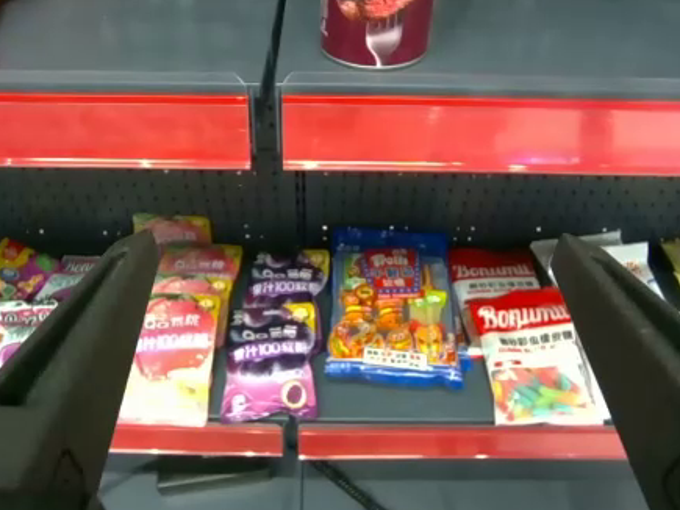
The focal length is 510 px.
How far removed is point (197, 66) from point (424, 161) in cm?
13.6

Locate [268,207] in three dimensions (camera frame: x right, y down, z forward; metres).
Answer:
(-0.102, -0.066, 0.714)

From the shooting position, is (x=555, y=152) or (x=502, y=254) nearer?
(x=555, y=152)

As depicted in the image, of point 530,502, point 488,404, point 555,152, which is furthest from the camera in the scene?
point 530,502

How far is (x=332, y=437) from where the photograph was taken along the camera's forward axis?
557 mm

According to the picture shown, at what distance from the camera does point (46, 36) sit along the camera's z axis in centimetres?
31.3

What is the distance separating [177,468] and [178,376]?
0.382m

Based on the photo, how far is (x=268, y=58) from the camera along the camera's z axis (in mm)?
298

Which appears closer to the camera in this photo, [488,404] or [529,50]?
[529,50]

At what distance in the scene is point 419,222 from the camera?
73.5 cm

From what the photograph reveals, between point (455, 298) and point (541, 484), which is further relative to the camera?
point (541, 484)

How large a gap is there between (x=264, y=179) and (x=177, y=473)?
53.3 cm

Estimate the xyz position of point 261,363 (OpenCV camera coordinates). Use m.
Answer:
(-0.091, 0.127, 0.586)

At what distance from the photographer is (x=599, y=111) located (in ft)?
0.907

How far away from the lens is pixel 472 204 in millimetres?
722

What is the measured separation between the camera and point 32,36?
312 millimetres

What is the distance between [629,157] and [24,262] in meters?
0.744

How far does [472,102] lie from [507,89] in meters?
0.019

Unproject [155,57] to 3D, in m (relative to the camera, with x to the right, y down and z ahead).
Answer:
(-0.106, -0.114, 0.292)

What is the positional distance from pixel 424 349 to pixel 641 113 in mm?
373

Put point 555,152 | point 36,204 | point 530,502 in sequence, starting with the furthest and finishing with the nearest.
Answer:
1. point 530,502
2. point 36,204
3. point 555,152

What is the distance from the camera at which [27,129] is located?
274 mm

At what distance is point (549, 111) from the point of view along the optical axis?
27.6cm
